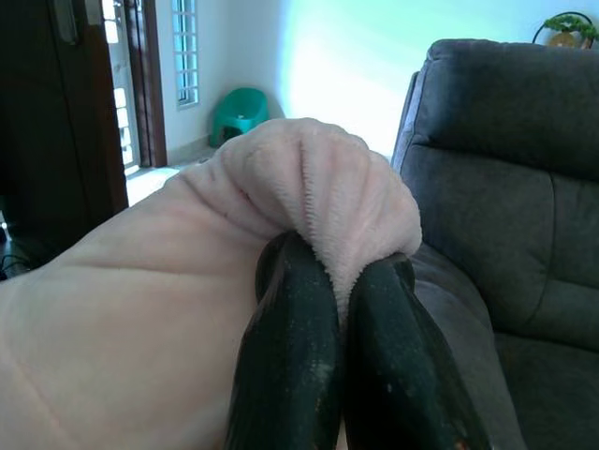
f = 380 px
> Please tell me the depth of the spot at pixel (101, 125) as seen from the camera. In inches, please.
30.7 in.
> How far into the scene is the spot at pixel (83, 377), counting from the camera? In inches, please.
3.7 in.
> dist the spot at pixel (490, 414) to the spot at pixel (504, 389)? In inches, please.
3.7 in.
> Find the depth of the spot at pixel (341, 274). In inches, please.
2.7 in.
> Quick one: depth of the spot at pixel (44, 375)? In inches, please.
3.7 in.
